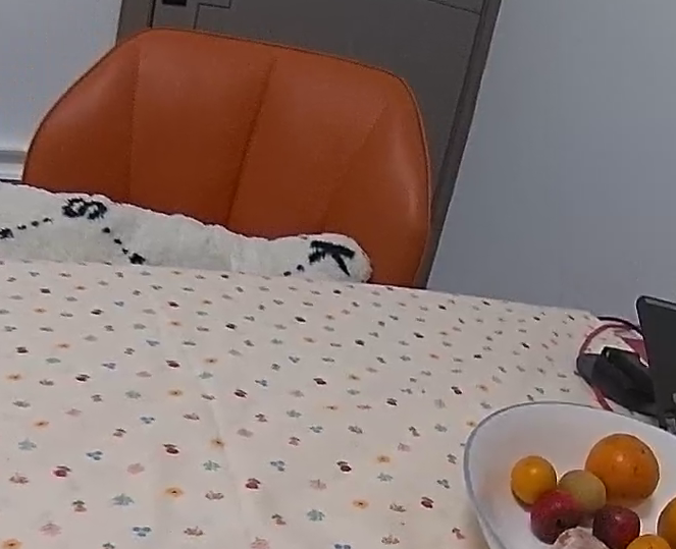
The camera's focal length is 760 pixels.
The spot at pixel (12,193) appears at a camera distance of 80 cm.
Between the spot at pixel (16,2) and the spot at pixel (282,198), the one that lies farther from the camera is the spot at pixel (16,2).
The difference in camera distance, the spot at pixel (464,319) minus the spot at pixel (102,484), is 29 cm.
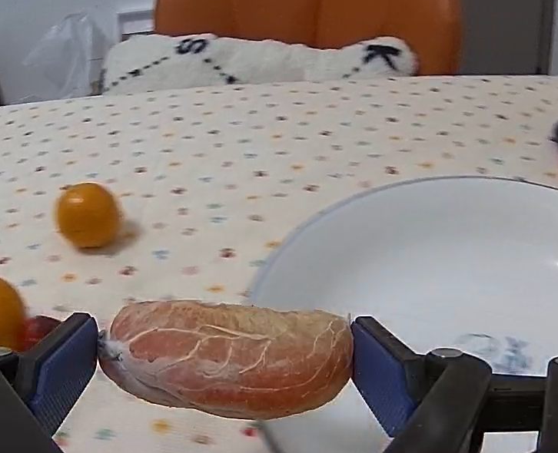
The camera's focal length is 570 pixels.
The spot at pixel (336,310) appears at a camera distance of 26 cm.
Between the spot at pixel (147,97) and the spot at pixel (331,152), the one that lies farther from the camera is the spot at pixel (147,97).
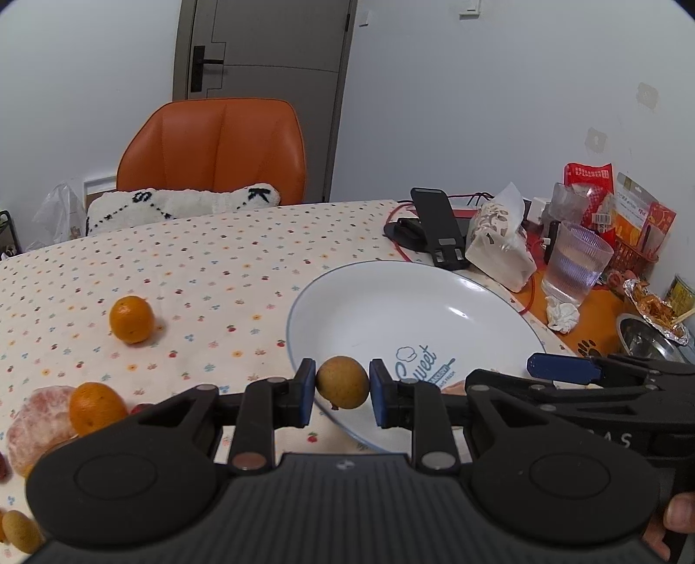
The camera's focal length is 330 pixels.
The spot at pixel (388,23) appears at a camera distance of 108 cm.
Between the spot at pixel (357,60) and the spot at pixel (385,26), the one that lies farther from the camera is the spot at pixel (357,60).
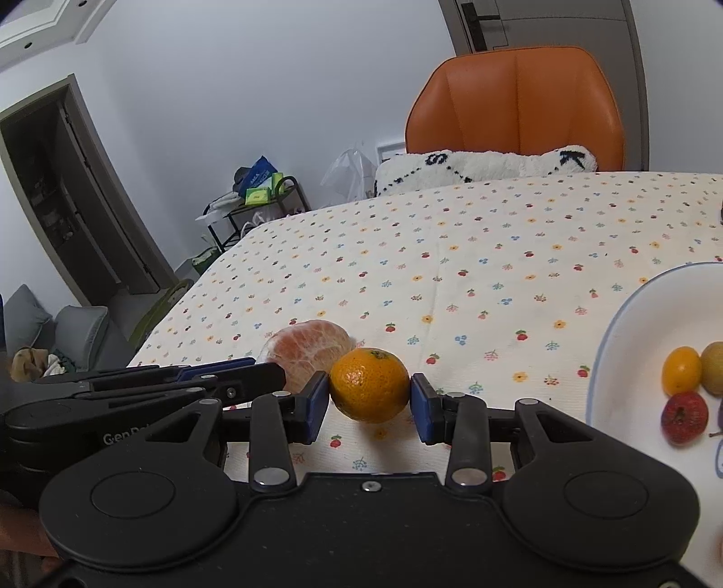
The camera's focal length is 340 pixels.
The spot at pixel (448,547) appears at a camera distance of 4 cm.
Between the spot at pixel (537,254) and the spot at pixel (467,165), the one that lies farther from the camera is the spot at pixel (467,165).
